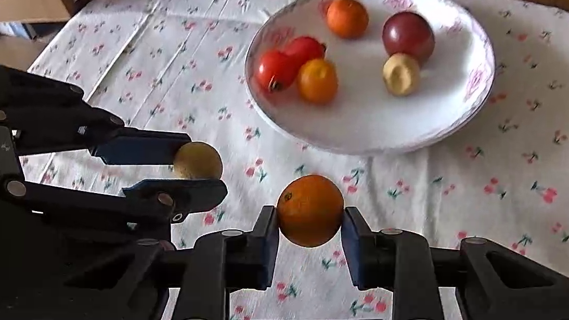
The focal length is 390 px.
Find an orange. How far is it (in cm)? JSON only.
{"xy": [310, 205], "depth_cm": 13.9}
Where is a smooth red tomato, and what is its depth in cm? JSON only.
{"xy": [275, 73], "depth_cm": 26.1}
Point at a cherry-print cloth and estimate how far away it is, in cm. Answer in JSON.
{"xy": [527, 177], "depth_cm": 22.6}
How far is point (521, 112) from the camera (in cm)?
25.8
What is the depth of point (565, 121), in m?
0.245
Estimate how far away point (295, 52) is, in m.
0.284
